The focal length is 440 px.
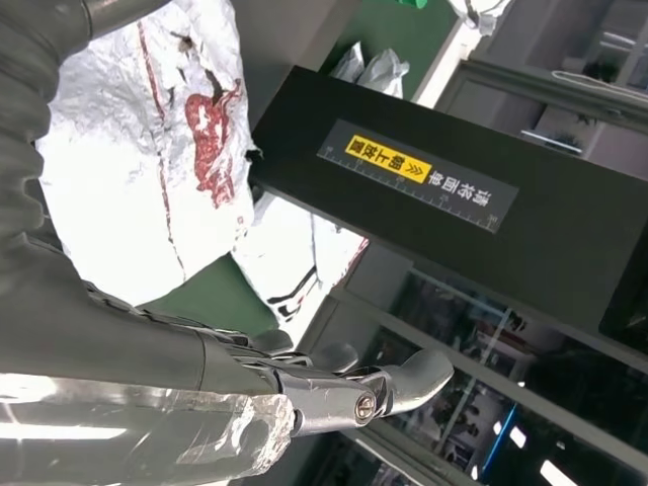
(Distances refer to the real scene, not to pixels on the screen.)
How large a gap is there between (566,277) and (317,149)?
0.268m

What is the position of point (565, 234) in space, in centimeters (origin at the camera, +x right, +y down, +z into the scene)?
(20.5, -0.7, 36.3)

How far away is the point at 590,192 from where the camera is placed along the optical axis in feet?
1.199

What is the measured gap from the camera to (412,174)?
1.387 feet

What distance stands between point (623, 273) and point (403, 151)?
0.719 ft

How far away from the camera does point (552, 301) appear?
13.83 inches

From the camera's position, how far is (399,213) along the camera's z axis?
1.366 feet

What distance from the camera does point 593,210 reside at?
0.361 metres

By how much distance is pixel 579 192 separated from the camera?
369mm

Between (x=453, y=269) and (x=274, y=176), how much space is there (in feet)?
0.692

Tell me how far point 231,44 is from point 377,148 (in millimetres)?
167

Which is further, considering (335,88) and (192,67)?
(335,88)

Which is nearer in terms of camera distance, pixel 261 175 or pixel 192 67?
pixel 192 67

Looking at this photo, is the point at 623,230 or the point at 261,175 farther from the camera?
the point at 261,175

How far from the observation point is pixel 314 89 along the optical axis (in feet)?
1.599

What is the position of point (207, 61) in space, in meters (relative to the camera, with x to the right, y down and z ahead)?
(-0.093, -0.145, 0.352)

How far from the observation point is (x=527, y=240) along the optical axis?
0.372m

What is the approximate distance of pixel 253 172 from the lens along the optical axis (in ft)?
1.583

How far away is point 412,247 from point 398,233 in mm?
19

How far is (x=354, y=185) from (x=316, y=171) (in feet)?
0.152

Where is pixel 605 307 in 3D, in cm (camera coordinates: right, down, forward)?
(22.5, 5.1, 33.8)
